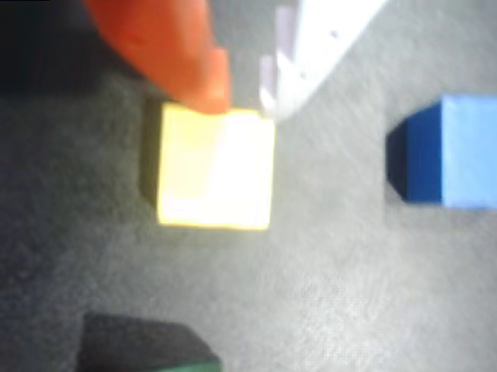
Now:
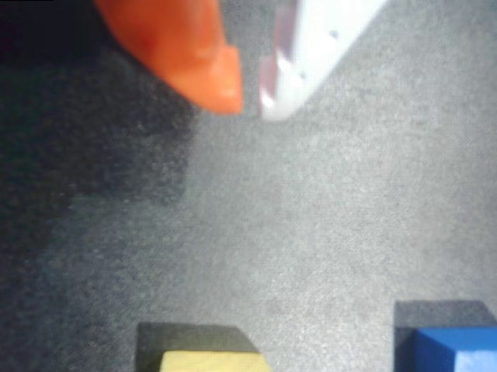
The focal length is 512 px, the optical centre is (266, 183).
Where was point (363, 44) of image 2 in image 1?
out of view
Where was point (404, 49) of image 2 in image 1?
out of view
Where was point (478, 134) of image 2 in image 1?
out of view
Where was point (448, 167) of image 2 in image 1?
out of view
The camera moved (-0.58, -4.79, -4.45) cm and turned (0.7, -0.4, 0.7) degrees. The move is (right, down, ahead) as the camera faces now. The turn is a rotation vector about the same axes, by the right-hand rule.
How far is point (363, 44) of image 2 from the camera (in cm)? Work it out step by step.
In image 1: out of view, so can't triangulate
Depth by eye ≈ 12.0 cm
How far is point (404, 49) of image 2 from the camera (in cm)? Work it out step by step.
In image 1: out of view, so can't triangulate
Depth by eye ≈ 12.1 cm
